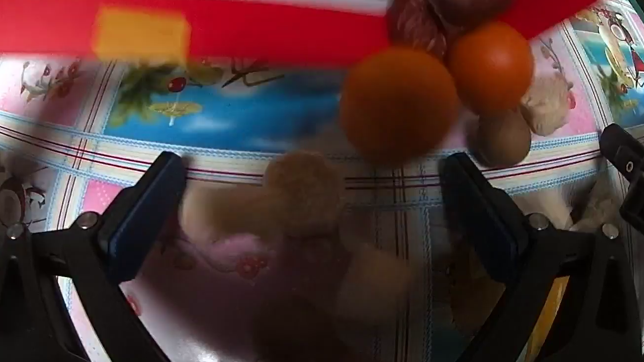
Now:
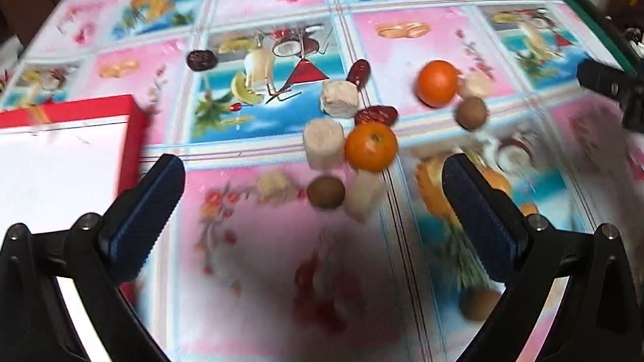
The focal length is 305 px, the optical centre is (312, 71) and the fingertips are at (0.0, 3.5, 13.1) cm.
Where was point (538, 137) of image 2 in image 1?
[612, 203]
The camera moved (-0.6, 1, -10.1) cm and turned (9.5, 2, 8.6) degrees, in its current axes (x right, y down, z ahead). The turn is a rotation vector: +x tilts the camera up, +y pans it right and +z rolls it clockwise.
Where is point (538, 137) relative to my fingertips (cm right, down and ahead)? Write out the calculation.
Same point in image 1: (612, 203)
Lens distortion: too large to triangulate
Estimated depth: about 18.4 cm
Right of the camera: about 17.6 cm
Down from the camera: about 5.1 cm
Offset = (right, down, depth) - fingertips = (17.6, 5.1, 18.4) - (0.0, 3.5, 13.1) = (17.6, 1.6, 5.3) cm
Is that point where the fingertips would close? no
